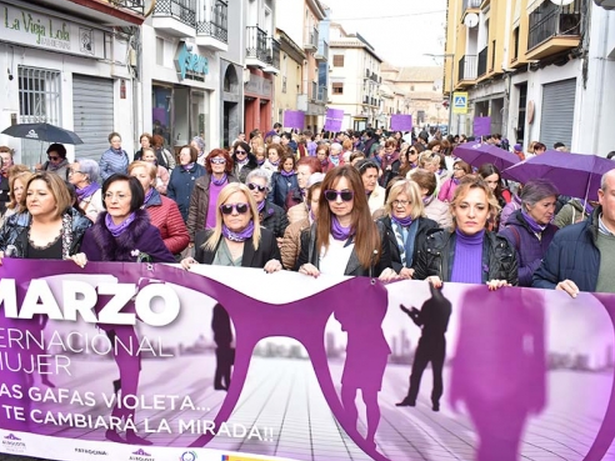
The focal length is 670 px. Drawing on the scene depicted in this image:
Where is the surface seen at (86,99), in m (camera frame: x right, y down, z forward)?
(-4.49, -2.68, 13.75)

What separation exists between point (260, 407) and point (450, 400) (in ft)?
3.36

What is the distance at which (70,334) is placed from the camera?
3.84 m

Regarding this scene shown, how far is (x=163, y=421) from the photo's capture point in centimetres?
379

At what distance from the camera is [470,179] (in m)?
4.01

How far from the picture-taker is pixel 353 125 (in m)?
75.3

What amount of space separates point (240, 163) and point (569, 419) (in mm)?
7001

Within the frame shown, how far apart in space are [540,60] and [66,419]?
17390mm

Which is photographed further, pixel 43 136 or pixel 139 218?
pixel 43 136

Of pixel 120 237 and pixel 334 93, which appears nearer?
pixel 120 237

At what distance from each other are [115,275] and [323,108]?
5118 cm

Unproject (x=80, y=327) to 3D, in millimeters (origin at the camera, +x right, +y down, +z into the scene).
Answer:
(-1280, 550, 3828)

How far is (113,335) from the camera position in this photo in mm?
3809

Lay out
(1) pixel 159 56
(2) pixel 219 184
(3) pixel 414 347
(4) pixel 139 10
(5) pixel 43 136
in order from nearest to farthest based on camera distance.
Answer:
(3) pixel 414 347
(2) pixel 219 184
(5) pixel 43 136
(4) pixel 139 10
(1) pixel 159 56

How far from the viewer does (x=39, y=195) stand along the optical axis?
14.0 ft

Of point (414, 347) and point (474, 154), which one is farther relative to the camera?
point (474, 154)

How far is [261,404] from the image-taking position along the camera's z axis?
3.65 meters

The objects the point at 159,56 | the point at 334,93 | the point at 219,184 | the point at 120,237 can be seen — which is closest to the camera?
the point at 120,237

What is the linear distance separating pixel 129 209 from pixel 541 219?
9.46 feet

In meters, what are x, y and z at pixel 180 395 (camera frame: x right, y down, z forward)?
(-0.70, 0.92, 3.75)

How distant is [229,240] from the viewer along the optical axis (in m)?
4.33

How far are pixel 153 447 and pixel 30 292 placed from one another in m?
1.12

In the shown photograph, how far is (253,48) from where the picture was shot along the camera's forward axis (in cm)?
2704
